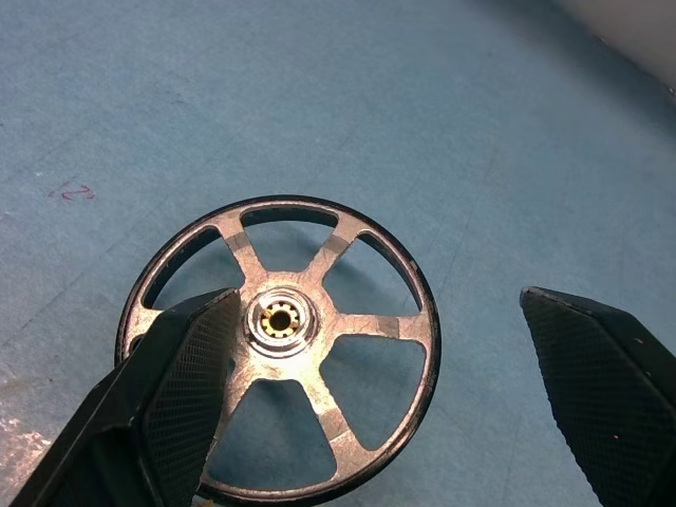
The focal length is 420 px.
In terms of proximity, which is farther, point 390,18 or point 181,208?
point 390,18

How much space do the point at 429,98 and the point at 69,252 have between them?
8.97 inches

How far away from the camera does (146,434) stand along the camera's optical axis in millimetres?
60

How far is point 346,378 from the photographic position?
0.505 ft

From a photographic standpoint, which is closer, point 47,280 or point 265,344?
point 265,344

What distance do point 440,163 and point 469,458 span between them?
6.29 inches

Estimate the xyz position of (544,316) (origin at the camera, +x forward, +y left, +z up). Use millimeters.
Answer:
(93, -48, -14)

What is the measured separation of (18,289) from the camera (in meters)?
0.13

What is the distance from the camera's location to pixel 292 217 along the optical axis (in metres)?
0.12

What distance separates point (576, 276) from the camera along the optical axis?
241 millimetres

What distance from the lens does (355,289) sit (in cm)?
17.8

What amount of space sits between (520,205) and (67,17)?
0.850 feet

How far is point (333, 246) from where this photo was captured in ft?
0.36

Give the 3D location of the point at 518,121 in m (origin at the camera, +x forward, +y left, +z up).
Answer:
(0.295, -0.132, 0.095)

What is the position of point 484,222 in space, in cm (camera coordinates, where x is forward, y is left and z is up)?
(23.5, -8.5, 1.9)

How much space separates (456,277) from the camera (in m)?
0.20

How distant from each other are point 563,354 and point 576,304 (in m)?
0.01

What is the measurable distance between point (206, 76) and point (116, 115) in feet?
0.17

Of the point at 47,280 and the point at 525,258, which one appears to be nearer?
the point at 47,280

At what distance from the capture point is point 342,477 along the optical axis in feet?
0.30

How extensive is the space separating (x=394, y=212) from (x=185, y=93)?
11.7 centimetres

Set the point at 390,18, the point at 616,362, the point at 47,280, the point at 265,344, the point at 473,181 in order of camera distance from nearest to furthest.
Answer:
1. the point at 616,362
2. the point at 265,344
3. the point at 47,280
4. the point at 473,181
5. the point at 390,18

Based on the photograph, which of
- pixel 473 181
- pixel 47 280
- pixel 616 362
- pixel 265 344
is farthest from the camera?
pixel 473 181
